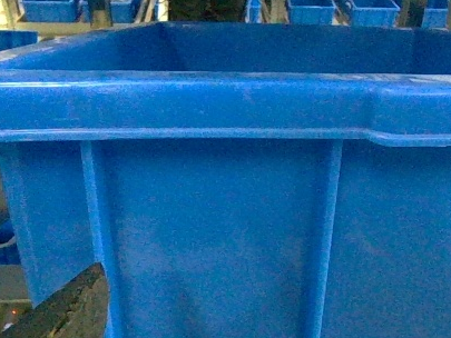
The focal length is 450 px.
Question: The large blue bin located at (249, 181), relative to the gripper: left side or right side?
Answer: Left.

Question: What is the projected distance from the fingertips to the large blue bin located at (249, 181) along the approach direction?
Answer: 4.8 cm.

